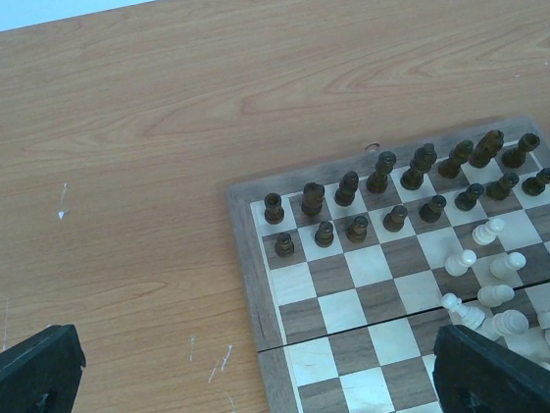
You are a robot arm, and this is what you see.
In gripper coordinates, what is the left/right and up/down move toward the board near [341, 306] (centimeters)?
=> right 6.5cm, then down 11.8cm
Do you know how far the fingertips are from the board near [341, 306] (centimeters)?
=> approx. 21.2cm
